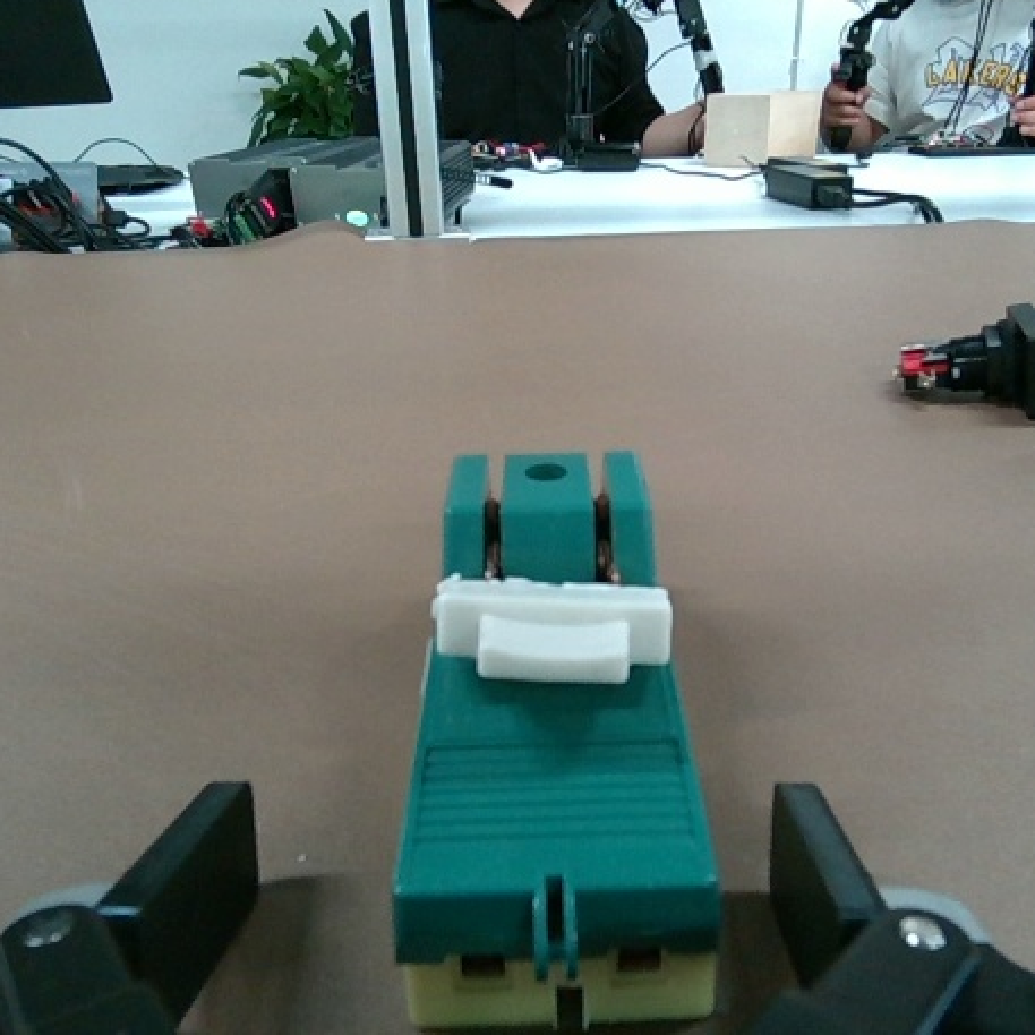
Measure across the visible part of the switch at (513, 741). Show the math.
Actual size ~ 4.3 cm
Endpoints: (417, 741), (689, 741)
Size in the image = 689 - 417 = 272 px
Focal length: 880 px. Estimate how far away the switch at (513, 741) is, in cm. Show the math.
Depth = focal length * actual size / size in the image = 880 * 4.3 / 272 = 13.9 cm
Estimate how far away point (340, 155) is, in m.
0.87
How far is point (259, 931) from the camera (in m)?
0.14
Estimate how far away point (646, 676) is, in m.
0.15
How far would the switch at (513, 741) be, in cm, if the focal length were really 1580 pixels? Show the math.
Depth = focal length * actual size / size in the image = 1580 * 4.3 / 272 = 25.0 cm
